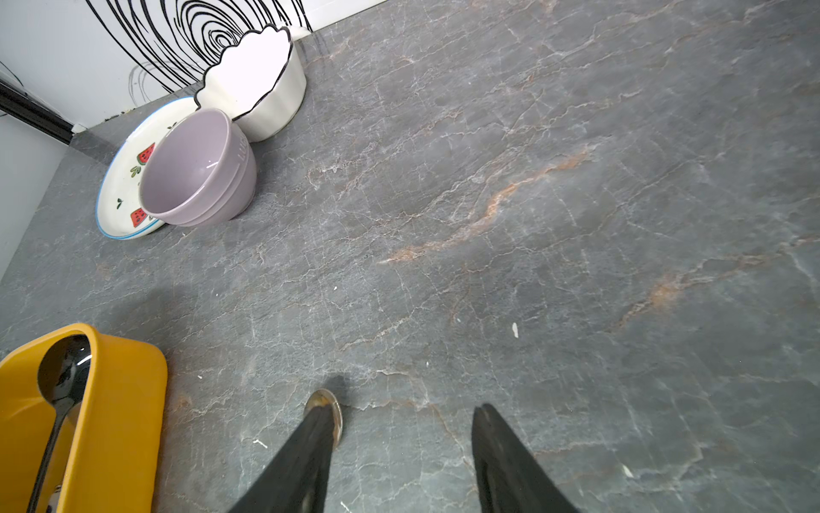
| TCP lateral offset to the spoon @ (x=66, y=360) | 0.31 m to the left |
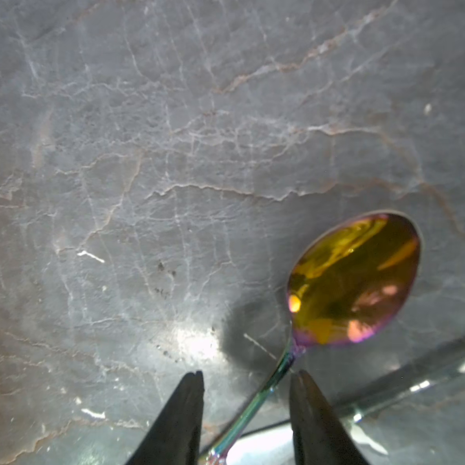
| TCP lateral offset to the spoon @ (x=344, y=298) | 0.03 m to the right |
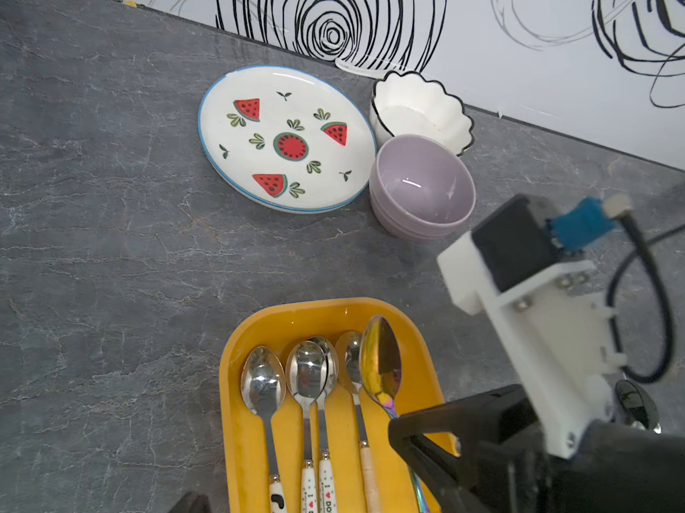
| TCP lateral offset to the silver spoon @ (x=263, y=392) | 0.05 m to the left |
